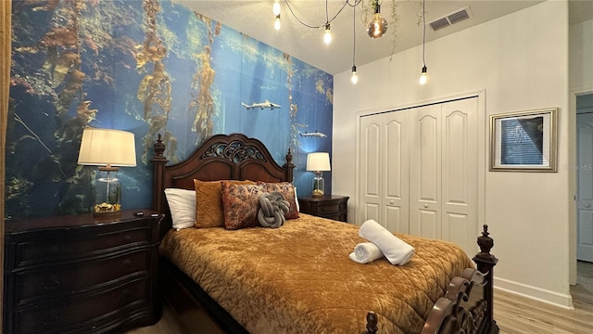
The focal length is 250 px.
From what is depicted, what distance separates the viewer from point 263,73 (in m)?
3.35

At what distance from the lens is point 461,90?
3.02m

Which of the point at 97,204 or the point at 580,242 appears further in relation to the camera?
the point at 580,242

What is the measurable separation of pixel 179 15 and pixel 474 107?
339cm

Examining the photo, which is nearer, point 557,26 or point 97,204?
point 97,204

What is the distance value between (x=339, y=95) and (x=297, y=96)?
88cm

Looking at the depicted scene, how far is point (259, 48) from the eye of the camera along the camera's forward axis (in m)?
3.32

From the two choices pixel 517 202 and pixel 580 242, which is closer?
pixel 517 202

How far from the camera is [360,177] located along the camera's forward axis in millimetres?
3973

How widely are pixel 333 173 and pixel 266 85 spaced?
1826 mm

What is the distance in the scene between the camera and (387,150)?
368 centimetres

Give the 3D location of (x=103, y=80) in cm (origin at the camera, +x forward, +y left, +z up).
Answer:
(215, 163, 73)

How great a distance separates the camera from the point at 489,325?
66.1 inches

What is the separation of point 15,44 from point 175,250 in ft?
6.04

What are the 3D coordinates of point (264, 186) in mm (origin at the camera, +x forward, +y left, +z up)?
(2672, 335, -199)

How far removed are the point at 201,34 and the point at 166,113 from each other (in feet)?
3.22

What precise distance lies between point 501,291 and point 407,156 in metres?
1.78

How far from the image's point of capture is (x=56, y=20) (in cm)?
194

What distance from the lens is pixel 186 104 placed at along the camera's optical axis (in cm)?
267

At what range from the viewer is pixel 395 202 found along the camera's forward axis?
11.8ft

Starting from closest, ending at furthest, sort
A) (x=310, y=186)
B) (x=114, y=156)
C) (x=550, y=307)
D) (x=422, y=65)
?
(x=114, y=156) → (x=550, y=307) → (x=422, y=65) → (x=310, y=186)

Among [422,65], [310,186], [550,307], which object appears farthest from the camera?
[310,186]

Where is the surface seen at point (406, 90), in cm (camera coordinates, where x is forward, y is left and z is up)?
(348, -150, 104)
